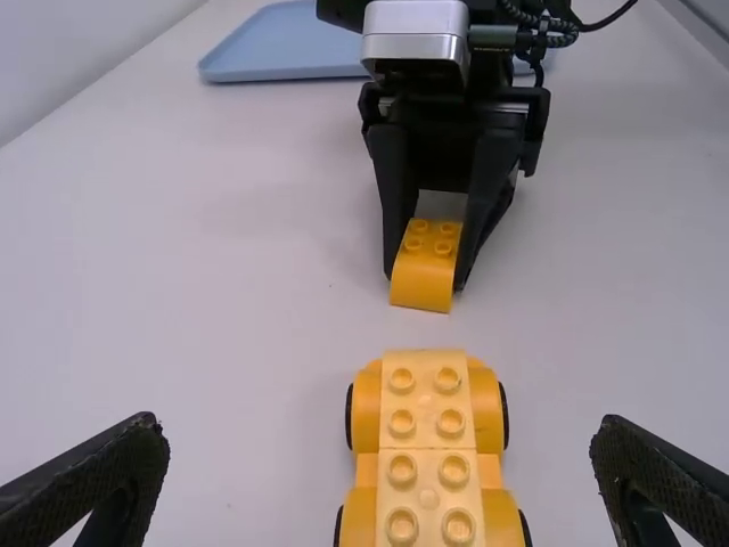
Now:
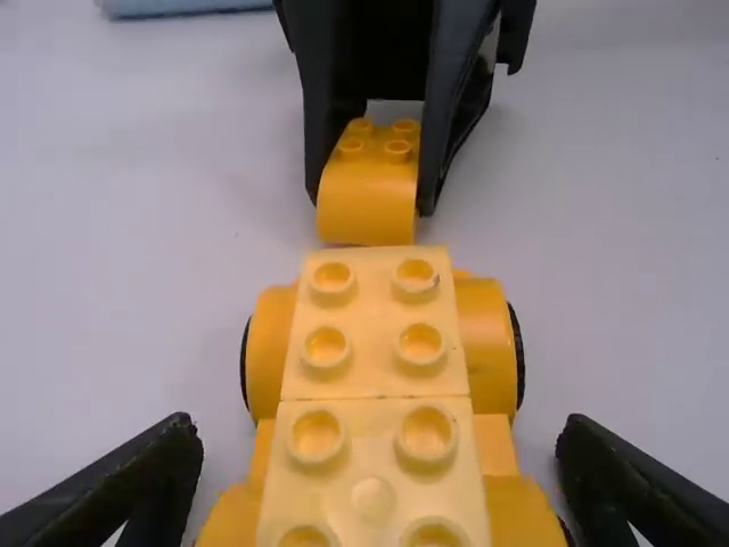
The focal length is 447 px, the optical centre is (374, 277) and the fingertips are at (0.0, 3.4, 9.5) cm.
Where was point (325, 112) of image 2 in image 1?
[397, 224]
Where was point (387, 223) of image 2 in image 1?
[434, 296]
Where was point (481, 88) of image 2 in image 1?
[505, 197]
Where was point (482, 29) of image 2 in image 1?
[505, 175]
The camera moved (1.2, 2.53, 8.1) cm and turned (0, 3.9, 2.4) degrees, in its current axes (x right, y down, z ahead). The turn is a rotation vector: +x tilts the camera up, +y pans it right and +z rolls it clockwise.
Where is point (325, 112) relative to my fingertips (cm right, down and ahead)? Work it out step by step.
Match in image 1: (397, 224)
Lens distortion: small
With the camera's turn undone = (397, 224) rotated by (0, -3.9, -2.4) degrees = (364, 224)
Shift in y = 224 - 112 = 112 px
Pixels from centre = 224 - 277 = -53 px
Depth = (focal length × move down - pixels from centre × move ahead) / shift = (447 × 2.53 - (-53) × 8.1) / 112 = (1130.91 - (-429.3)) / 112 = 1560.21 / 112 = 13.9 cm
Right of the camera = (x - centre x) × depth / focal length = (325 - 374) × 13.9 / 447 = -1.5 cm
Down from the camera = (y - centre y) × depth / focal length = (112 - 277) × 13.9 / 447 = -5.1 cm
Offset = (right, down, depth) - fingertips = (-1.5, -5.1, 13.9) - (0.0, 3.4, 9.5) = (-1.5, -8.5, 4.4) cm
Between the fingers? no
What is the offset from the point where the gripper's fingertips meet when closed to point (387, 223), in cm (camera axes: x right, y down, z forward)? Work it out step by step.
Match in image 1: (434, 296)
Lens distortion: small
With the camera's turn undone = (434, 296) rotated by (0, -3.9, -2.4) degrees = (404, 294)
Shift in y = 294 - 223 = 71 px
Pixels from centre = 294 - 277 = 17 px
Depth = (focal length × move down - pixels from centre × move ahead) / shift = (447 × 2.53 - 17 × 8.1) / 71 = (1130.91 - 137.7) / 71 = 993.21 / 71 = 14.0 cm
Right of the camera = (x - centre x) × depth / focal length = (387 - 374) × 14.0 / 447 = 0.4 cm
Down from the camera = (y - centre y) × depth / focal length = (223 - 277) × 14.0 / 447 = -1.7 cm
Offset = (right, down, depth) - fingertips = (0.4, -1.7, 14.0) - (0.0, 3.4, 9.5) = (0.4, -5.1, 4.5) cm
Between the fingers? no
